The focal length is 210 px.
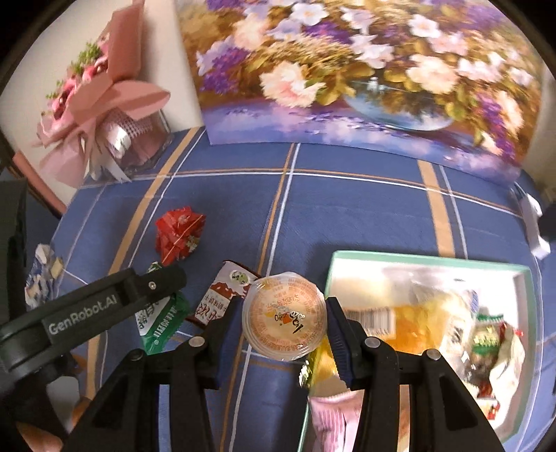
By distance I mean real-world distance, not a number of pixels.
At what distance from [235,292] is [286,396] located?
4.22 inches

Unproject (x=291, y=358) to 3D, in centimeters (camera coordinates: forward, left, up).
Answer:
(10.2, -0.5, -6.0)

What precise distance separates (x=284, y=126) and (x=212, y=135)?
129 millimetres

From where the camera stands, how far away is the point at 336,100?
0.777 feet

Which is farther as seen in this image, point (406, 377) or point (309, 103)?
point (309, 103)

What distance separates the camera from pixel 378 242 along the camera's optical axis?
0.214m

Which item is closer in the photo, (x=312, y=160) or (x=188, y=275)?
(x=188, y=275)

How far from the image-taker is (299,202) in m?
0.251

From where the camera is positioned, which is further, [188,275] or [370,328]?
[188,275]

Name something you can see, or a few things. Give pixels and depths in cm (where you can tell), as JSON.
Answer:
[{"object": "flower painting", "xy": [365, 77], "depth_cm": 19.7}, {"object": "round orange jelly cup", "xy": [283, 315], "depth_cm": 11.0}, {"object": "pink bouquet", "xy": [101, 101]}, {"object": "mint-green box", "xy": [417, 259], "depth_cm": 17.1}]

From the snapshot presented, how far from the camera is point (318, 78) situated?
0.708 ft

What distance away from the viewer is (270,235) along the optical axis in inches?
9.27

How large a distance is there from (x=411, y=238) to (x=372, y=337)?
0.583ft

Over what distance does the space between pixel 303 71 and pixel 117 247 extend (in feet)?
1.224

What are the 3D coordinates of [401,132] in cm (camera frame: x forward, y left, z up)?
(24.2, -17.4, 16.2)

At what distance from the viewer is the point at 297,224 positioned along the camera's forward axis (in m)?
0.238

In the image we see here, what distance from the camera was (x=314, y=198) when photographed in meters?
0.251

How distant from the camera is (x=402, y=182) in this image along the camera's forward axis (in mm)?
248
